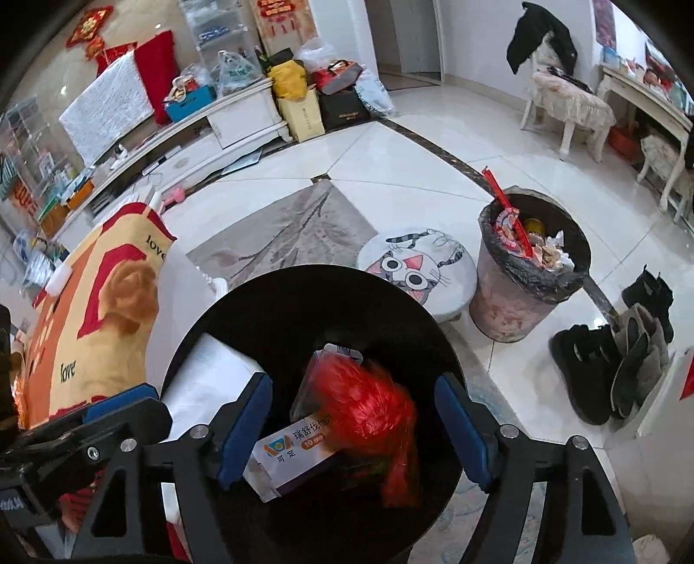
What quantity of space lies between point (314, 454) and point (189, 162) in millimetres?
1768

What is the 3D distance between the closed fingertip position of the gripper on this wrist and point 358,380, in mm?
110

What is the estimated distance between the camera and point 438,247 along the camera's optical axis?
0.573 meters

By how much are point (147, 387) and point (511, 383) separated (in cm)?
66.8

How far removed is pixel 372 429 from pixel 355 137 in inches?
62.24

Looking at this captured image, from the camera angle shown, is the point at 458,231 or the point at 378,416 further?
the point at 458,231

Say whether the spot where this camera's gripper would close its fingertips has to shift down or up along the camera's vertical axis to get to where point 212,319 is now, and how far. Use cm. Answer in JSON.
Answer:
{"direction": "up", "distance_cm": 2.8}

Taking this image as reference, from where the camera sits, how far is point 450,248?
1.862 ft

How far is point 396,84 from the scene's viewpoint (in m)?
2.079

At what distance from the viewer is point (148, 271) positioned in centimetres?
28.0

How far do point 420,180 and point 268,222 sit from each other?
64.9cm

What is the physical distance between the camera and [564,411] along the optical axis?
18.19 inches

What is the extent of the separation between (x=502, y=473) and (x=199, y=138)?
6.199 feet

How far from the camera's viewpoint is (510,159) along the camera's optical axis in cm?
103.8

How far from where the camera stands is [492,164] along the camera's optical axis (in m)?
1.020

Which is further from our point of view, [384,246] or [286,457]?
[384,246]

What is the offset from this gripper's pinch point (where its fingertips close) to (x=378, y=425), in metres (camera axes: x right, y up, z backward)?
(0.023, -0.060, -0.075)

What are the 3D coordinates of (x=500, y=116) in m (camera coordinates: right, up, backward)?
(1.130, 1.425, -1.372)

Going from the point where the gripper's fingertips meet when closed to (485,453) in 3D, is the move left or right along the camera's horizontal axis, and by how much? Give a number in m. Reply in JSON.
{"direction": "right", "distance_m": 0.040}

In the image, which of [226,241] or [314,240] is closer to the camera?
[314,240]

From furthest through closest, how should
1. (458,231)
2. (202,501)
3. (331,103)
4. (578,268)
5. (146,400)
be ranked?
(331,103), (458,231), (578,268), (146,400), (202,501)

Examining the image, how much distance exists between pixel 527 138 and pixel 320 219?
146.7 cm

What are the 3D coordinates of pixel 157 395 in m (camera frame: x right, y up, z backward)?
(-0.128, -0.058, -0.139)

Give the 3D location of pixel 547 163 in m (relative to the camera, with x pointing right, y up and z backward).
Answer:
(1.086, 0.793, -1.001)

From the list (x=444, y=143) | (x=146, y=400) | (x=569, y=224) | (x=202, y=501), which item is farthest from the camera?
(x=444, y=143)

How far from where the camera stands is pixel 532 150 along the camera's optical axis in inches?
42.50

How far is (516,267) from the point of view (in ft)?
1.223
